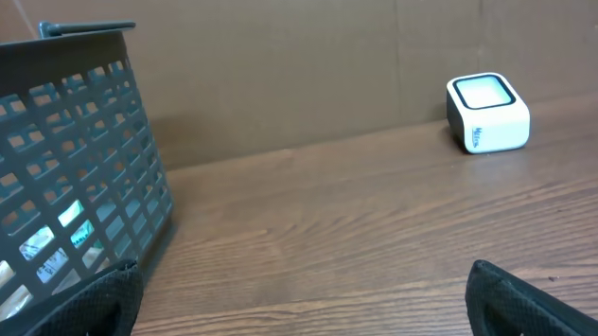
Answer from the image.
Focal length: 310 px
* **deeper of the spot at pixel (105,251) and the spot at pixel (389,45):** the spot at pixel (389,45)
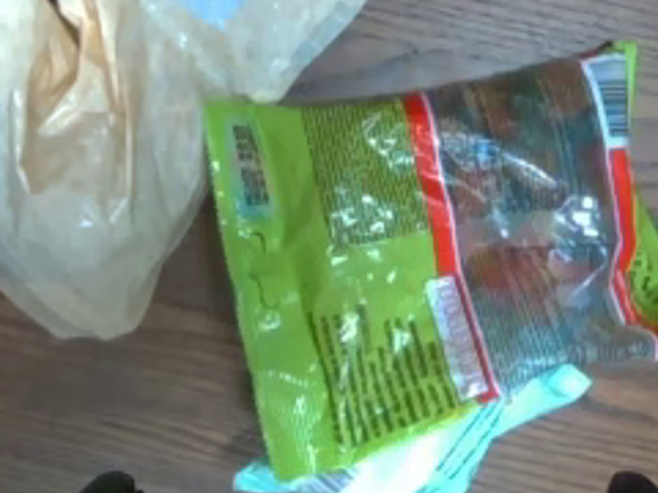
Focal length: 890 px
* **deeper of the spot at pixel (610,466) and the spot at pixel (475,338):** the spot at pixel (610,466)
